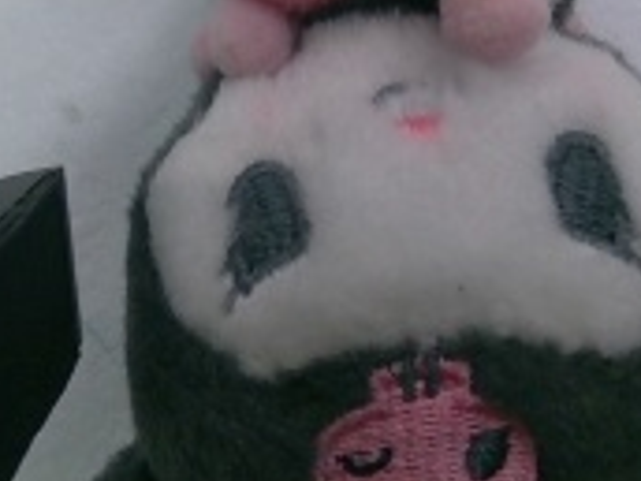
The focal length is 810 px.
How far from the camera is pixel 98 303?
129mm

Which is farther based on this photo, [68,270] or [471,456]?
[68,270]

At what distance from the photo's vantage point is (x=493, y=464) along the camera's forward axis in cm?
7.0

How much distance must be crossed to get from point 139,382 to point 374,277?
0.088ft

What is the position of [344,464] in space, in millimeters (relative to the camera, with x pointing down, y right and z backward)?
(19, 2, -70)

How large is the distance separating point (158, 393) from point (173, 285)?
0.011m

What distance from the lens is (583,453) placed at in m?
0.070

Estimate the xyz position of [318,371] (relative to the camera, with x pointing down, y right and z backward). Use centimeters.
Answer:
(1.1, 0.0, -6.9)

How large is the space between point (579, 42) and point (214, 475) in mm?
53

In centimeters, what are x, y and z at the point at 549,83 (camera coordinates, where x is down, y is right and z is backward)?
(-1.4, 2.1, -7.2)

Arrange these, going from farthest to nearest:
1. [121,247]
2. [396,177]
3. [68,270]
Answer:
[121,247], [68,270], [396,177]

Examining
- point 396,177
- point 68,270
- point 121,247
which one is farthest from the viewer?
point 121,247

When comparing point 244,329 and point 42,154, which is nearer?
point 244,329

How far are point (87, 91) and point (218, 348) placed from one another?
7.5 centimetres

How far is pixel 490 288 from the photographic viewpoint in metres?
0.067

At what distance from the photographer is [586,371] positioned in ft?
0.224

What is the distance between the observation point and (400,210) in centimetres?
6.7

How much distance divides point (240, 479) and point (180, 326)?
14mm

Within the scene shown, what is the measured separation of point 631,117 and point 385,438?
0.117 feet

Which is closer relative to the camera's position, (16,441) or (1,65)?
(16,441)

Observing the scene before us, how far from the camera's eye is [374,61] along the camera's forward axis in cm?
7.4

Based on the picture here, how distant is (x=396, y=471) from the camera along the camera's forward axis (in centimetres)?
7.0

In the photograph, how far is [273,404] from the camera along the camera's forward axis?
0.070 m
